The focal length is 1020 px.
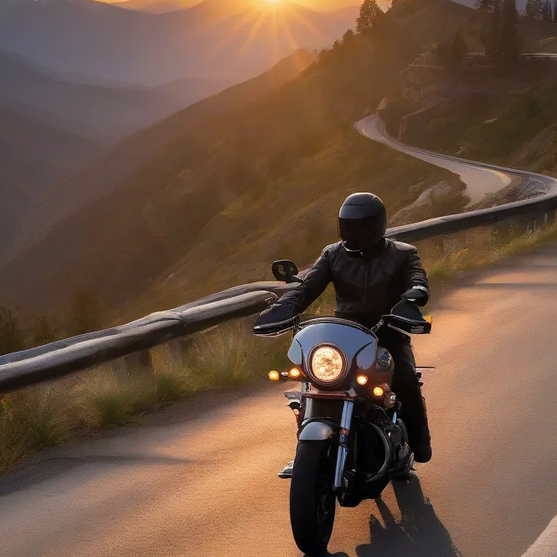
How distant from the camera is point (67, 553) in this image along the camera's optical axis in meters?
5.24

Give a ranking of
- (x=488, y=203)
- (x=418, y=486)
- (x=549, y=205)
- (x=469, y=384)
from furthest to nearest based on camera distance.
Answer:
(x=488, y=203), (x=549, y=205), (x=469, y=384), (x=418, y=486)

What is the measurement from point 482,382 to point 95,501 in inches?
142

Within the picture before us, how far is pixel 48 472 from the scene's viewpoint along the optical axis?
682cm

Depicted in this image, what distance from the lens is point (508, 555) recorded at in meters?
4.84

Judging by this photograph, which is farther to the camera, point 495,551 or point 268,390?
point 268,390

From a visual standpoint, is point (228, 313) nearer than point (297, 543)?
No

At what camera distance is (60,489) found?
252 inches

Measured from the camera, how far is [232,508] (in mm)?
5676

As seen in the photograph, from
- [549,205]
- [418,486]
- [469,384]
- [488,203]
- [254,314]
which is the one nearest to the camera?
[418,486]

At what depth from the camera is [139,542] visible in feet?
17.4

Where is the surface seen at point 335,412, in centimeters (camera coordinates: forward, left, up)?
(489, -27, -64)

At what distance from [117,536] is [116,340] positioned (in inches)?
115

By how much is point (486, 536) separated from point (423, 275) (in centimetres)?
134

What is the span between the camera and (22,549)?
537 cm

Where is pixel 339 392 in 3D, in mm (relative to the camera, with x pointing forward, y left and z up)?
(4817, -287, -533)

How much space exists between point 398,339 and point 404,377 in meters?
0.21

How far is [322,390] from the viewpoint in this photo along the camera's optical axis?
4852 millimetres

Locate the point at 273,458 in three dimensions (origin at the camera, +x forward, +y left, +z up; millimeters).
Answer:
(6602, 30, -1148)

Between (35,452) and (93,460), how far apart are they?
0.55 metres

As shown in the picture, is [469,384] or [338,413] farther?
[469,384]

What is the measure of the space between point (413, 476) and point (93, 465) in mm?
2184

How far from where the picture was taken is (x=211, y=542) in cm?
520
